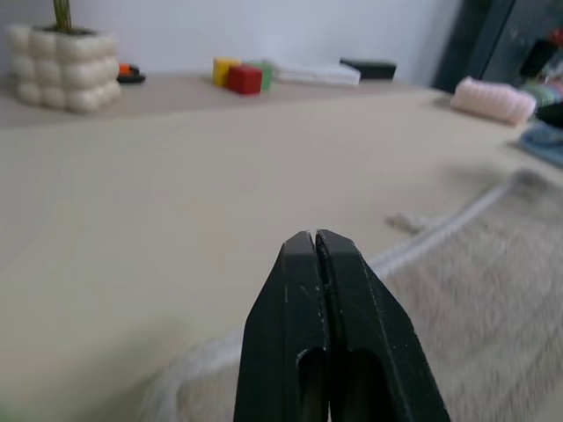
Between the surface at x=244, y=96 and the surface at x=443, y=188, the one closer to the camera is the surface at x=443, y=188.
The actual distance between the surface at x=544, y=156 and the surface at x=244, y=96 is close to 46.1 centimeters.
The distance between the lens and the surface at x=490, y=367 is 17.0 centimeters.
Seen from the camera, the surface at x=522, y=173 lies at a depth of 42.5 centimeters.
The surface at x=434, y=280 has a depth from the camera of 21.7 centimeters.
